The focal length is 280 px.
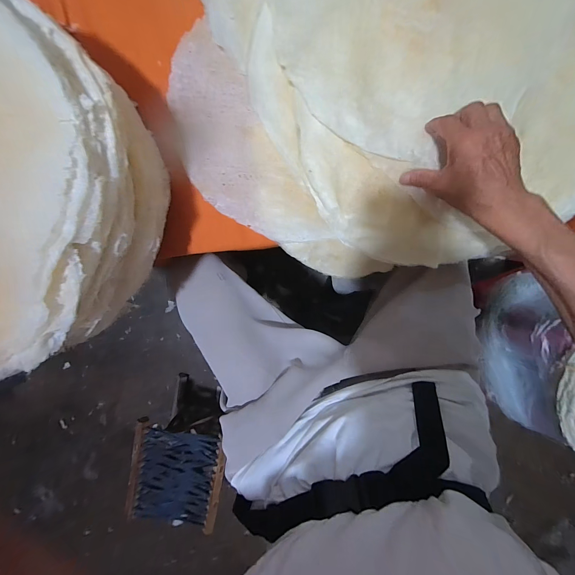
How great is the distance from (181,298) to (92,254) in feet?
0.689

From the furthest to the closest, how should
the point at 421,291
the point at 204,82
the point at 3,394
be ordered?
the point at 3,394 → the point at 421,291 → the point at 204,82

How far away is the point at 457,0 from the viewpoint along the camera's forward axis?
33.5 centimetres

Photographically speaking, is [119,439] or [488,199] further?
[119,439]

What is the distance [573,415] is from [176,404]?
3.460 ft

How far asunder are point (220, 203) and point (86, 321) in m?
0.223

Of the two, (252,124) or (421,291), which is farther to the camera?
(421,291)

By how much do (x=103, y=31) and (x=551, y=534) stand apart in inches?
76.15

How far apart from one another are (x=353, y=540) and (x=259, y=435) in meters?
0.191

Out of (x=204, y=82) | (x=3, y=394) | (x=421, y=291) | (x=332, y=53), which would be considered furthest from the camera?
(x=3, y=394)

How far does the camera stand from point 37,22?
0.837 ft

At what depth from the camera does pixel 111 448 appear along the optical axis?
1.033m

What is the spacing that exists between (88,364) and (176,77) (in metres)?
1.004

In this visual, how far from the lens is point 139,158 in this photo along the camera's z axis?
1.072 feet

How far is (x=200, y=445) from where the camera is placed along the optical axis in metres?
0.754

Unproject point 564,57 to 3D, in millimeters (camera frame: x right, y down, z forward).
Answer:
(352, -293, 356)

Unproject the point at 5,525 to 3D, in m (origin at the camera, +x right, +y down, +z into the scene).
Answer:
(-1.004, 0.848, 0.995)

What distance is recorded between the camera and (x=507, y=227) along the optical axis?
0.927 ft

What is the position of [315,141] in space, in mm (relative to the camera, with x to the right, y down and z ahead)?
(36, -192, 366)

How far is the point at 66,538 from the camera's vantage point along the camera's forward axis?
3.348ft

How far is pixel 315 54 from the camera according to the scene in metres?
0.344

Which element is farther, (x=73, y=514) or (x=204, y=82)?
(x=73, y=514)

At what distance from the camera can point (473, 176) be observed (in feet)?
0.972
